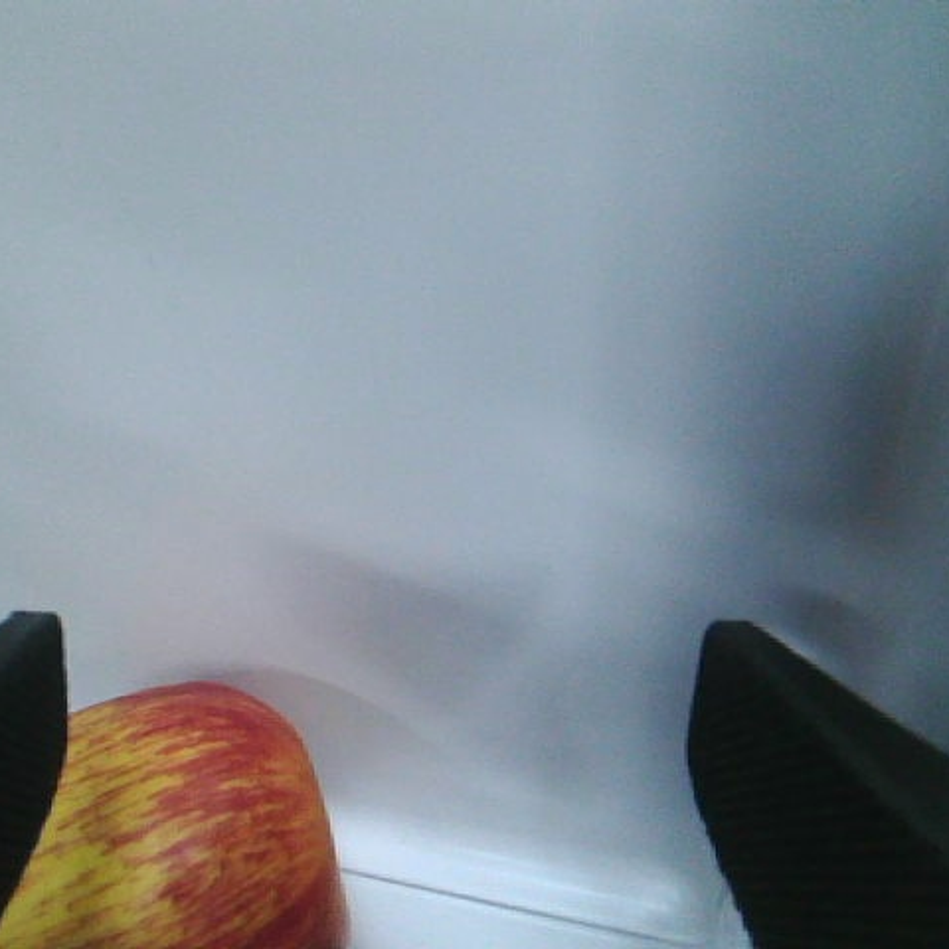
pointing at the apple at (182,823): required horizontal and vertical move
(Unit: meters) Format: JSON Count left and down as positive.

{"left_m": 0.031, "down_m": 0.037}

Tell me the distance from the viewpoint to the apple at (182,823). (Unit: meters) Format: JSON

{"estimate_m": 0.150}

